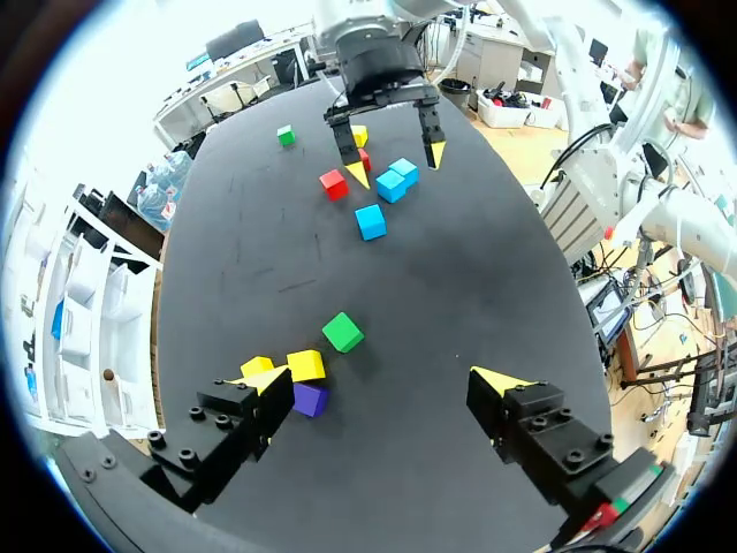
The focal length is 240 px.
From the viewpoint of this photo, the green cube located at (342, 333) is 246 mm away.
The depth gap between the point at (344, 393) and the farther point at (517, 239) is 46 mm.
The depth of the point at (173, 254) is 357 mm.
